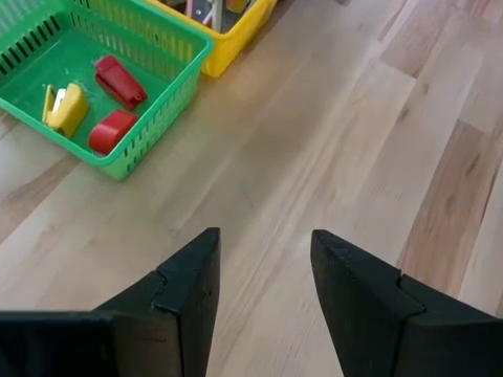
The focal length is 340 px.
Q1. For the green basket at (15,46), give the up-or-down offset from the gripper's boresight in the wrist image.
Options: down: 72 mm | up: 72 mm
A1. up: 72 mm

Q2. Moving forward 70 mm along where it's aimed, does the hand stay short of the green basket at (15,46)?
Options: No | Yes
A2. Yes

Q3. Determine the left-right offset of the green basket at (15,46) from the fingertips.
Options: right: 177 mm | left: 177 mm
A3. left: 177 mm

